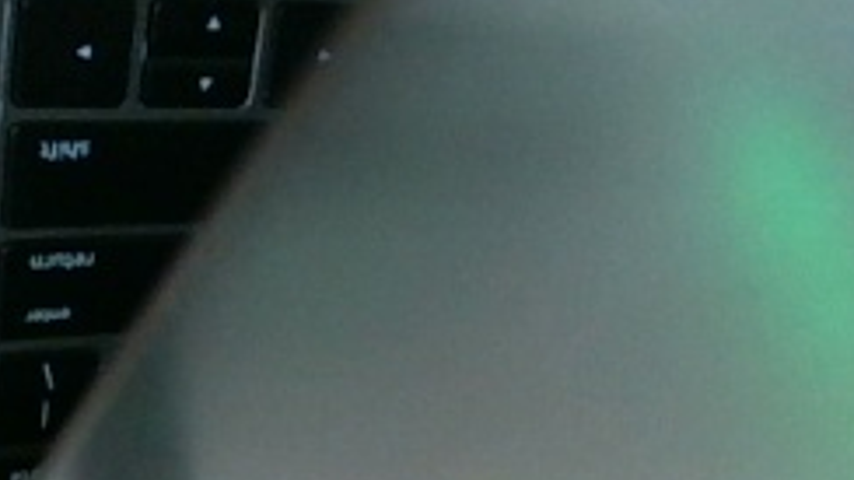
If this photo were flipped top-to-bottom, which side of the lid would the black keys at (127, 194) be on: right or left?
Answer: left
If the camera rolled a half turn around its lens axis, which side of the image would the lid be on, left or right?
Answer: left
